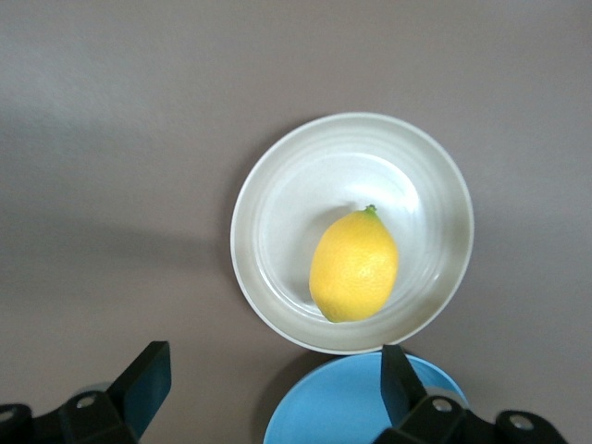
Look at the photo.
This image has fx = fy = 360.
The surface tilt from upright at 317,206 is 88°.
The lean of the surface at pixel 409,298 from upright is 66°.
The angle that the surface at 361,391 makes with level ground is 7°.
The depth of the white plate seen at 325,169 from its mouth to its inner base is 0.021 m.
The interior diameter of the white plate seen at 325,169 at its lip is 0.190 m.
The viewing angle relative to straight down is 11°.
